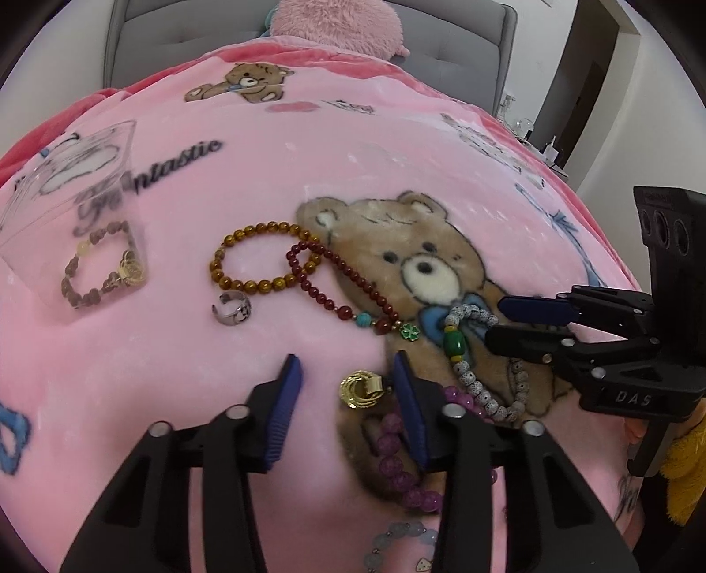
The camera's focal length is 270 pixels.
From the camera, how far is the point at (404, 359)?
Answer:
11.3 cm.
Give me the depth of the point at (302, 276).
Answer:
14.8 cm.
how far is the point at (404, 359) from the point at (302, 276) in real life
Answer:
7.1 cm.
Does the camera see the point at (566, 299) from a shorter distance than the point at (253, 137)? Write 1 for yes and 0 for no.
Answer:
1
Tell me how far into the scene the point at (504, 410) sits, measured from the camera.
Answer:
12.2 cm.
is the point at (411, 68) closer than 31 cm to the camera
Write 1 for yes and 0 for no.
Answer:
0
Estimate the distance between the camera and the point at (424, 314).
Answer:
15.4 cm.
